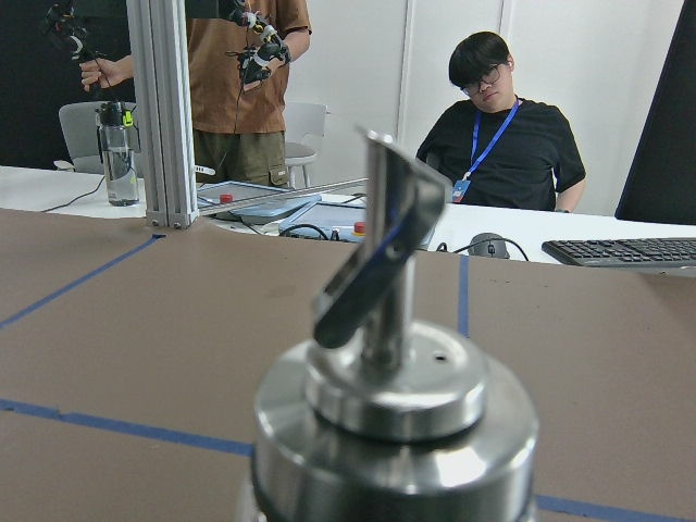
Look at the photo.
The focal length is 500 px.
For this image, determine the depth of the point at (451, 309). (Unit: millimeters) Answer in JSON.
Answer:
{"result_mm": 503}
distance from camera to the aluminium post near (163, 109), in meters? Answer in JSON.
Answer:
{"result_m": 0.634}
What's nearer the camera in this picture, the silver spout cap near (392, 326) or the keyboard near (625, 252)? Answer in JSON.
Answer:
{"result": "silver spout cap"}
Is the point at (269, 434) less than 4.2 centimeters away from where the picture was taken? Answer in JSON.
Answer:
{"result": false}
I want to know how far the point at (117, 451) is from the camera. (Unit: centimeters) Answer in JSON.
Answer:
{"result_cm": 30.3}
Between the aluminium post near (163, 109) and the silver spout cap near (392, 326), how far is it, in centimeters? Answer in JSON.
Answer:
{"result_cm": 63.3}
